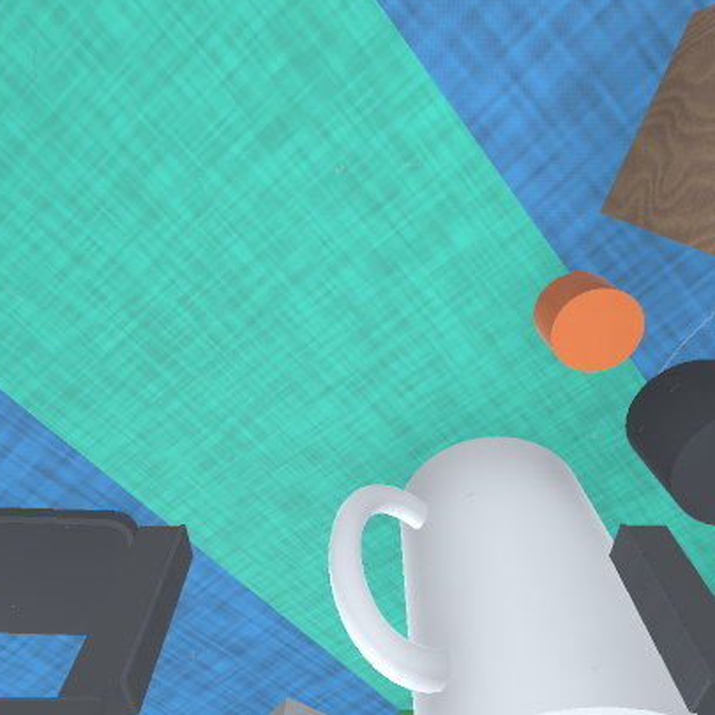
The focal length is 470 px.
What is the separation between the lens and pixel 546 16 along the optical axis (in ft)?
0.431

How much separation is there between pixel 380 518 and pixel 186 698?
0.557 ft

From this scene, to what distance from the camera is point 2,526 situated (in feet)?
0.722

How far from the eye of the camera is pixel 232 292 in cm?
17.4

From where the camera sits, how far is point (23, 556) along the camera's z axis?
0.228 metres

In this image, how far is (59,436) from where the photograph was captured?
207 millimetres

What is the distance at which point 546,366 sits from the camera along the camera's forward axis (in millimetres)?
185

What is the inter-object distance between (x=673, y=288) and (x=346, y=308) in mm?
120

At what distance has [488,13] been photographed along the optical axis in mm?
131

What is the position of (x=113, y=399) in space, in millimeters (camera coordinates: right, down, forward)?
(-100, 16, 197)

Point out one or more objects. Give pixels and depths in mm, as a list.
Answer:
- mug (519, 638): 130 mm
- cap (588, 322): 156 mm

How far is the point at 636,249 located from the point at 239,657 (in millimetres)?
275

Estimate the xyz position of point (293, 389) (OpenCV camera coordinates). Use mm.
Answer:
(-26, 12, 193)

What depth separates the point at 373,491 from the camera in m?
0.176
